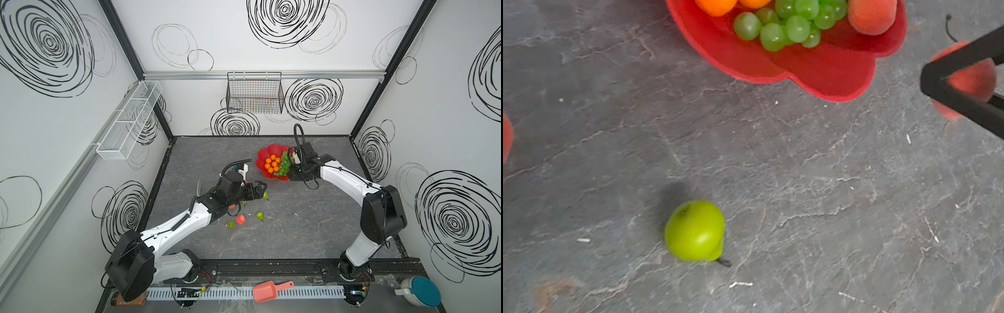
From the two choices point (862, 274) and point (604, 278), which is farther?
point (862, 274)

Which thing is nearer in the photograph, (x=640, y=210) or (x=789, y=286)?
(x=640, y=210)

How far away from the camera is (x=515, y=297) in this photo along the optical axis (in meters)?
0.227

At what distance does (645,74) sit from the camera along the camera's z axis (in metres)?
0.281

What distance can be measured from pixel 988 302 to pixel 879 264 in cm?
14.2

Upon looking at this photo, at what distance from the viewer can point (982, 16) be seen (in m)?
0.511

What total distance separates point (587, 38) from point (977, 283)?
1.222ft

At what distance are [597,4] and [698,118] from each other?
8.8 centimetres

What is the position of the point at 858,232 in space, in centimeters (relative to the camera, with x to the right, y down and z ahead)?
(8.4, 5.6, 32.8)

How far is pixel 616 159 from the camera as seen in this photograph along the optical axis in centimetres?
26.1

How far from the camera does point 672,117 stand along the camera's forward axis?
28.2 centimetres

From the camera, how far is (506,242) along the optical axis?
0.231 metres

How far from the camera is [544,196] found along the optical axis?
24.2 centimetres

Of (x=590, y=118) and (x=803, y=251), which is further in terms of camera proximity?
(x=803, y=251)

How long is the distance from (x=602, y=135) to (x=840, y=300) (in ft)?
0.615

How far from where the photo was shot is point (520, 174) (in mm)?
240

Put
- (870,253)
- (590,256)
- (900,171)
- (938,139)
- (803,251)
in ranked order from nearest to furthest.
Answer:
(590,256), (803,251), (870,253), (900,171), (938,139)

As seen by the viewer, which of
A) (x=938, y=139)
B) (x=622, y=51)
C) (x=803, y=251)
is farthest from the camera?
(x=938, y=139)

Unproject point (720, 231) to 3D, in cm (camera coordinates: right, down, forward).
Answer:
(-1.6, 3.9, 25.1)

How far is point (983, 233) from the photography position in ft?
1.320

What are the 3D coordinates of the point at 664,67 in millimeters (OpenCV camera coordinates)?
(-54, -54, 287)

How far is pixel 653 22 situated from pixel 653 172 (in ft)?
0.305

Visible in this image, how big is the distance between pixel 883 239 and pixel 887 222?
0.045 feet
